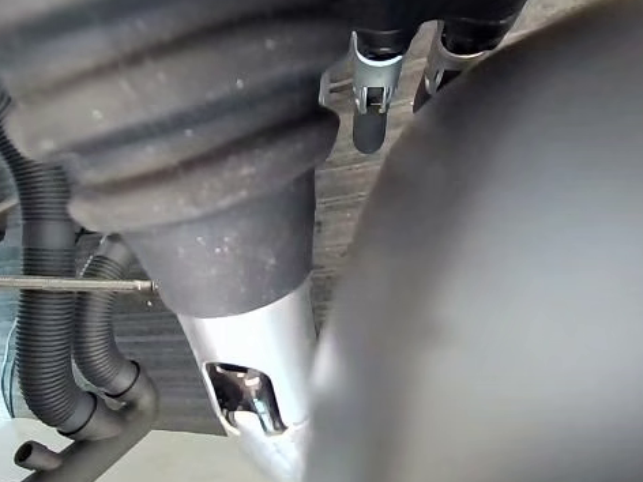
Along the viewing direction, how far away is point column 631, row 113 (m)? Approx. 0.089 meters.
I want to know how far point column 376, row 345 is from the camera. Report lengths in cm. Approx. 7.0 centimeters.
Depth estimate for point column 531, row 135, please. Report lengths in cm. Approx. 7.7 centimeters.
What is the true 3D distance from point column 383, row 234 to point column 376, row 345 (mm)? Approx. 24 millimeters.
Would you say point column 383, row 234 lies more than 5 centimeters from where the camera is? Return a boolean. True
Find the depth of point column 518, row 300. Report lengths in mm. Approx. 60 millimeters.
